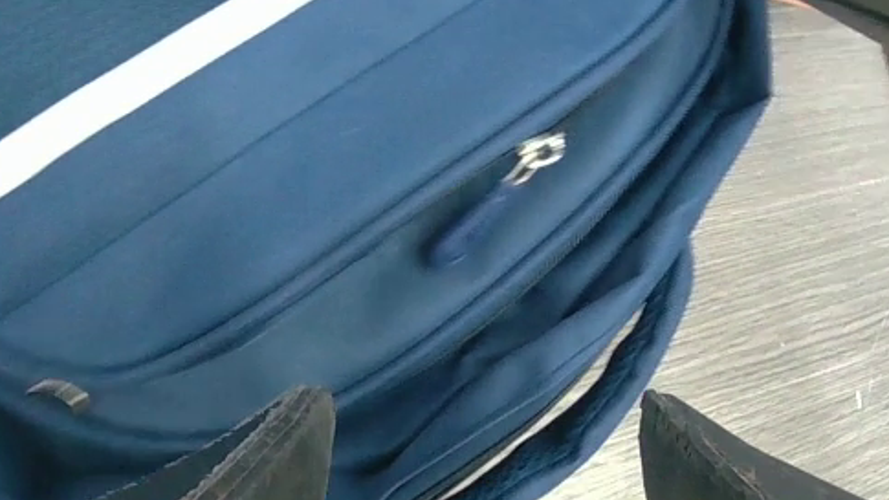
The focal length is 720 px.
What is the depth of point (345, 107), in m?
0.163
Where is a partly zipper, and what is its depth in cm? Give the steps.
Position in the image: (539, 152)
Edge pixels: (430, 267), (561, 130)
Size in pixels = √((561 - 430)² + (267 - 130)²) = 190 px
True size ≈ 5.1 cm
Distance = focal length × true size / size in pixels = 720 × 5.1 / 190 = 19.3 cm
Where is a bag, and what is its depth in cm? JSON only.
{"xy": [380, 143], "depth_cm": 16.6}
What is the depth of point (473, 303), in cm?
18.6
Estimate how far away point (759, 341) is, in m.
0.330
